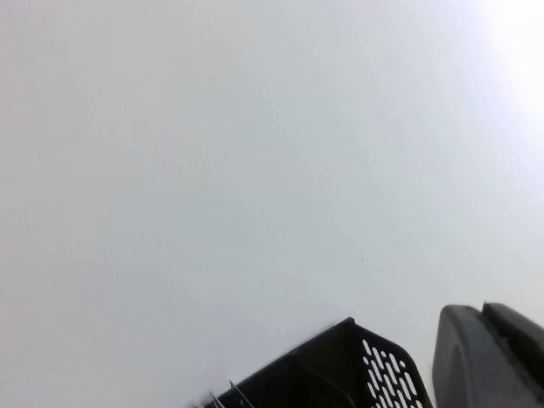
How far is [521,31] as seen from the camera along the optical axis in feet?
2.286

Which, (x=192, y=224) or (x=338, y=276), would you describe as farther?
(x=338, y=276)

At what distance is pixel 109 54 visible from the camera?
1.354ft

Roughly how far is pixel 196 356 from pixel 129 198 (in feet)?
0.523

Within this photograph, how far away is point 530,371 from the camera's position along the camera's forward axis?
86 mm

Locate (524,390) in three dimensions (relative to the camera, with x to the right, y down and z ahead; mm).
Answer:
(37, 28, 78)

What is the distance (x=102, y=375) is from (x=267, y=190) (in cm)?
21.4

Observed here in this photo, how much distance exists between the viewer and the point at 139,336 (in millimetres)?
448

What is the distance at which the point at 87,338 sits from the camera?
1.383ft

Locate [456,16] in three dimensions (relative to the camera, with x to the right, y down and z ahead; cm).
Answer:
(21.2, -21.7, 61.9)

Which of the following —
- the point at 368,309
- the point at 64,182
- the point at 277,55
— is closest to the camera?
the point at 64,182

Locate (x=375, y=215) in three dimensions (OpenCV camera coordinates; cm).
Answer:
(11.5, 1.3, 59.2)

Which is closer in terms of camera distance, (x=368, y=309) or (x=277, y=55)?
(x=277, y=55)

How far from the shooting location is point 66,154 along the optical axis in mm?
402

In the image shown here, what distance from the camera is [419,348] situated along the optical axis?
0.690m

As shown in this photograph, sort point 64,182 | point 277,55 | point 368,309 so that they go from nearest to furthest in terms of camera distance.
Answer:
point 64,182, point 277,55, point 368,309

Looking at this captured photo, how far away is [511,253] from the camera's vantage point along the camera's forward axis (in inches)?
30.66

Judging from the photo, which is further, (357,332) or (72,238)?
(357,332)

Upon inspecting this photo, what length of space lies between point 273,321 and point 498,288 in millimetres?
410

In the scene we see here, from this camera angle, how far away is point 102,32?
408 mm

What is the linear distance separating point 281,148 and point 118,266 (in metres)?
0.185

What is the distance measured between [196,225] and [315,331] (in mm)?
192

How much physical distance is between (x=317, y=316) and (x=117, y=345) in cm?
21.8
